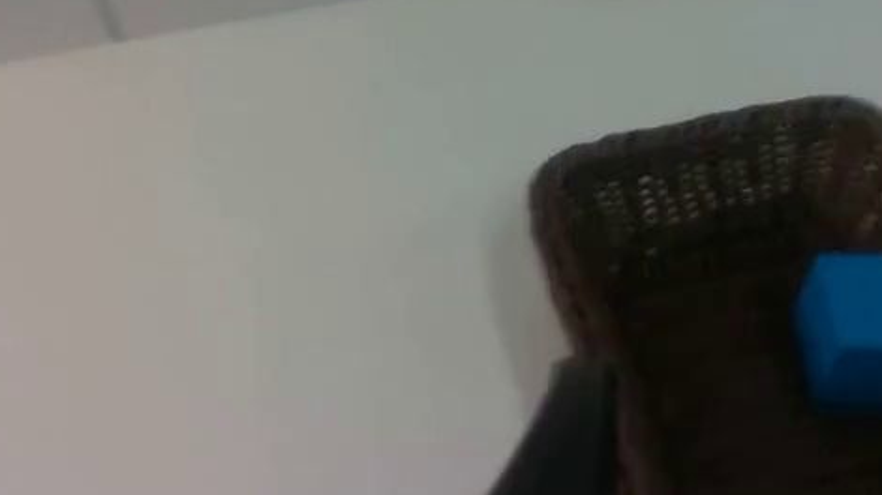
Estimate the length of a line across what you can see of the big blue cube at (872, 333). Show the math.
Actual size ~ 6.9 cm
Opposite edges: (872, 254), (872, 409)
Size in pixels = 409 - 254 = 155 px
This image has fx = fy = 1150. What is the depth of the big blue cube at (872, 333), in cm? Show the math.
Distance from the camera = focal length * actual size / size in pixels = 1150 * 6.9 / 155 = 51.2 cm
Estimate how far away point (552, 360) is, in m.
0.56
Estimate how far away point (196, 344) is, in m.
0.57
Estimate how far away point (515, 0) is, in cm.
75.9
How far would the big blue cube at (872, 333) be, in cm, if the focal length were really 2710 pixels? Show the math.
Distance from the camera = focal length * actual size / size in pixels = 2710 * 6.9 / 155 = 120.6 cm
